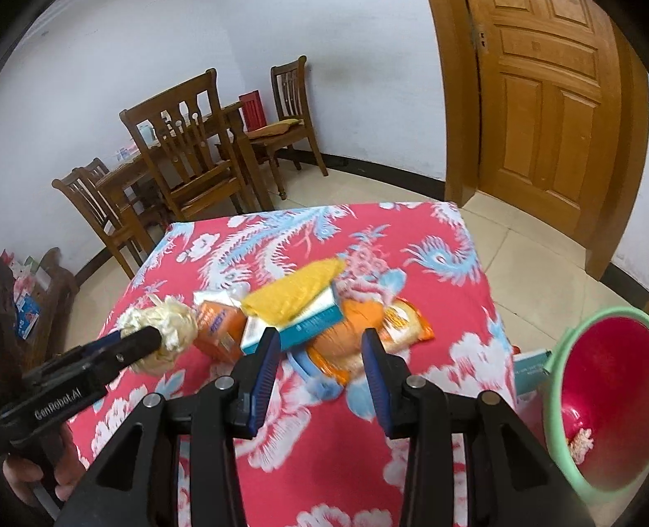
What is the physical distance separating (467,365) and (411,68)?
1.306 meters

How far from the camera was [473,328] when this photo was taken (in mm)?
202

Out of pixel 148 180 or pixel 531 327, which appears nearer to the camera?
pixel 531 327

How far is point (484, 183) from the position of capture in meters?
1.229

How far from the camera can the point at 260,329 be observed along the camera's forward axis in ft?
0.666

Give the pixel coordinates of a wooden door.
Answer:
(552, 99)

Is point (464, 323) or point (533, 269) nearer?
point (464, 323)

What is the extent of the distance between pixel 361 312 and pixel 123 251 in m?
2.457

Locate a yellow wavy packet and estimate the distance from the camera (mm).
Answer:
[292,294], 197 mm

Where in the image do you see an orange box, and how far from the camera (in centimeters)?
[220, 331], 20.6 centimeters

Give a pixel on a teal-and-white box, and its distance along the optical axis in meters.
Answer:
(313, 322), 0.188 meters

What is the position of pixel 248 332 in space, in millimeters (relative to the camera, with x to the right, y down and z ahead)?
(-66, 60, 210)

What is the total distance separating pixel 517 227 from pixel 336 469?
1.367m

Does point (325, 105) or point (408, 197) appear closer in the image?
point (408, 197)

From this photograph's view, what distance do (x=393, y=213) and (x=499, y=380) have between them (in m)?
0.267

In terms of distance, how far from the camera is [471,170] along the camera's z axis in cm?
116.4

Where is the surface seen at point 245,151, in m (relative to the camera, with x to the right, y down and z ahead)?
(-0.417, -0.595, 1.209)

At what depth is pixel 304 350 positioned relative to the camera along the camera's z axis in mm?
218

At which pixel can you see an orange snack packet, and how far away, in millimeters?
[397, 325], 202 millimeters

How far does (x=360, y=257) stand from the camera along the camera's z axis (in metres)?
0.305

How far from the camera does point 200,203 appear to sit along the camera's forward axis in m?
1.022

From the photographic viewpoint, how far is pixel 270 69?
5.241ft

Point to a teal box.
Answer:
[529,367]
